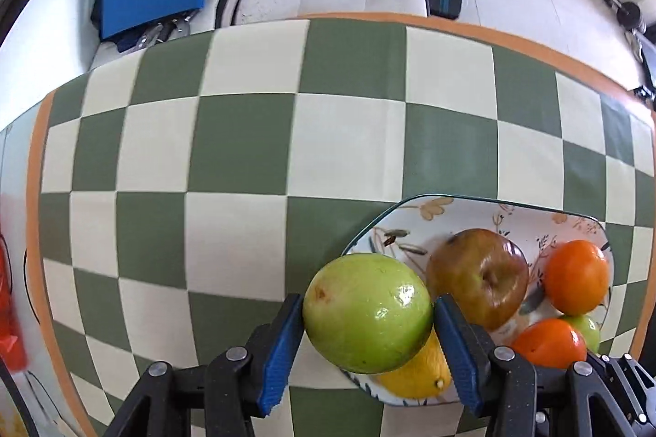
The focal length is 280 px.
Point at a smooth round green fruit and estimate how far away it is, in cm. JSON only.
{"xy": [367, 309], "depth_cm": 9.2}
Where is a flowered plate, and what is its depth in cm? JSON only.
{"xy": [415, 226], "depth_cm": 18.4}
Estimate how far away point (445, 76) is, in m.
0.196
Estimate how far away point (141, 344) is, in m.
0.176
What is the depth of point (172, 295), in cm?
17.9
